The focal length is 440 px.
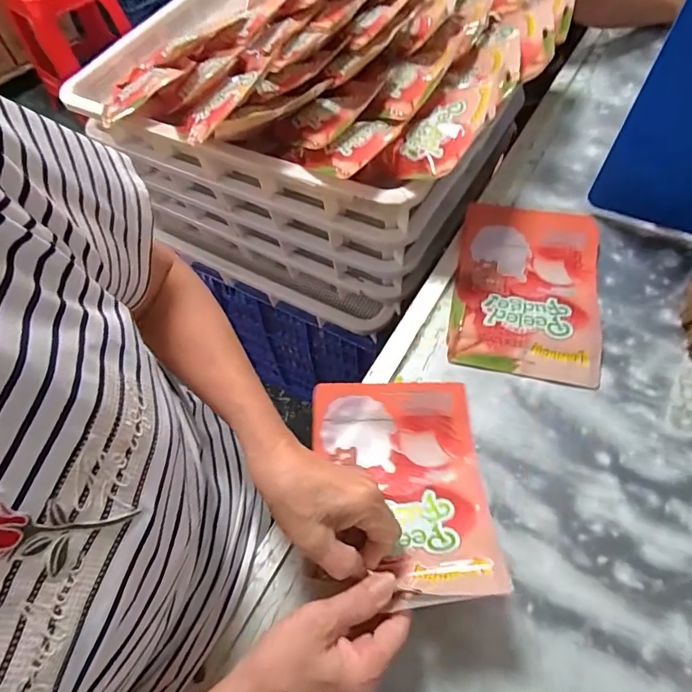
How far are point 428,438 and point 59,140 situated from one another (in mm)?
377

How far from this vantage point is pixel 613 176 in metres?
0.55

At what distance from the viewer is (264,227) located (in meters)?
0.67

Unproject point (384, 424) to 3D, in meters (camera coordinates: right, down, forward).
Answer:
(0.039, 0.079, 0.442)

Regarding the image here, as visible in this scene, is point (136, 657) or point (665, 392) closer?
point (136, 657)

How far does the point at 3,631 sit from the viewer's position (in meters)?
0.20

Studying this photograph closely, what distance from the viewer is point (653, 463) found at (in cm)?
40.9

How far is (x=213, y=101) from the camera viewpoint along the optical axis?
1.802 ft

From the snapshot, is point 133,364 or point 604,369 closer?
point 133,364

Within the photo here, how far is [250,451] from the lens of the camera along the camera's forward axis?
32.3cm

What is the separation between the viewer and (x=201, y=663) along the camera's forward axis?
1.143 ft

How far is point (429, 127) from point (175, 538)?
0.48 metres

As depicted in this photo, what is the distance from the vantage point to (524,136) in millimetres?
661

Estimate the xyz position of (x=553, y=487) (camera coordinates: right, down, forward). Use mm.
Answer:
(191, 130, 402)

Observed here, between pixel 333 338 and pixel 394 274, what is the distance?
27.1 centimetres

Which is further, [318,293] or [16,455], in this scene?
[318,293]

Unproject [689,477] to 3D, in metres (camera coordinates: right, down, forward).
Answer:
(0.315, 0.121, 0.400)

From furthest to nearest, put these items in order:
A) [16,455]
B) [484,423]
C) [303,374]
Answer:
1. [303,374]
2. [484,423]
3. [16,455]

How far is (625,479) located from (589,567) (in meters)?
0.09

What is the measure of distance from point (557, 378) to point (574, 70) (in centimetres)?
61.8

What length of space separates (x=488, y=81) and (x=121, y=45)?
0.67 meters

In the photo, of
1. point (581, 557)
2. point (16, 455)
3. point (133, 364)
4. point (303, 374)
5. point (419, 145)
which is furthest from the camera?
point (303, 374)

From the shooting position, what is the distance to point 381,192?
49.3cm
